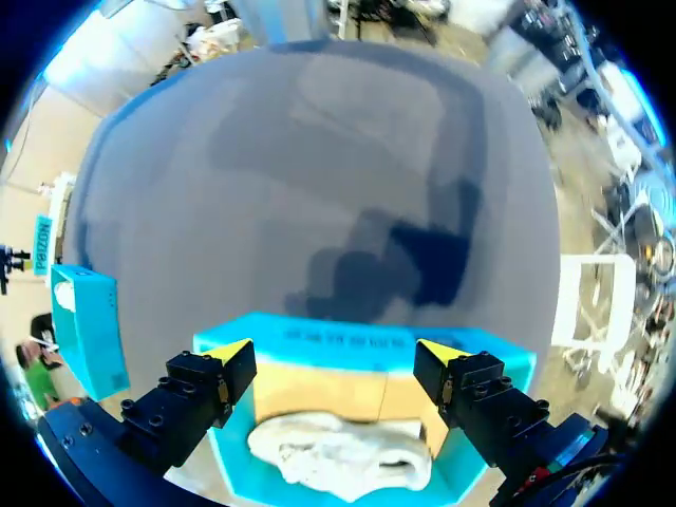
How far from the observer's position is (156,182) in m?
0.34

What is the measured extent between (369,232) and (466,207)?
168 millimetres

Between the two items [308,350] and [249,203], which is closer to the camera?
[308,350]

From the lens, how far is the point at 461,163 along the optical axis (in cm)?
31.2

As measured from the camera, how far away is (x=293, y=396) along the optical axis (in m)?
0.30

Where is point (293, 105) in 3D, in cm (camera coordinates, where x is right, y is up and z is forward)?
(-7.9, 28.3, 33.6)

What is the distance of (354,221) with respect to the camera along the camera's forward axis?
0.32 metres

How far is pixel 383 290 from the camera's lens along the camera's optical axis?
307 mm

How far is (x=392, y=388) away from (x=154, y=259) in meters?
0.49

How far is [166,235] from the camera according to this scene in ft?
1.09

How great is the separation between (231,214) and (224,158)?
11.3 cm

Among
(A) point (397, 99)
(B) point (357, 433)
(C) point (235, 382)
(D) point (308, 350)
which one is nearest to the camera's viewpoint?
(C) point (235, 382)

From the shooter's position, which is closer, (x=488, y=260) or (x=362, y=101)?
(x=488, y=260)

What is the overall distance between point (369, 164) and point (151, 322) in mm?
509

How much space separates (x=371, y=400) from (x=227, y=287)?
288 mm

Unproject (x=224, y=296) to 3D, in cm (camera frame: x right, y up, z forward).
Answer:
(-17.7, -6.0, 32.0)

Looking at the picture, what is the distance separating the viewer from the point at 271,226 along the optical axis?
0.32m

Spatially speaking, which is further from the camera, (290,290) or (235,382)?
(290,290)

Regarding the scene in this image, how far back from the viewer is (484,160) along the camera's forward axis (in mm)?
310

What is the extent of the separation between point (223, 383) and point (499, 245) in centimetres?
39.8

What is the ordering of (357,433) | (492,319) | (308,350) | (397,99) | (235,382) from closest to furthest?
(235,382) < (308,350) < (357,433) < (492,319) < (397,99)

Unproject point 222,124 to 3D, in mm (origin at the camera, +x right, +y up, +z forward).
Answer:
(-226, 267, 343)

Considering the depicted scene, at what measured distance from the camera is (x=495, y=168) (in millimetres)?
308
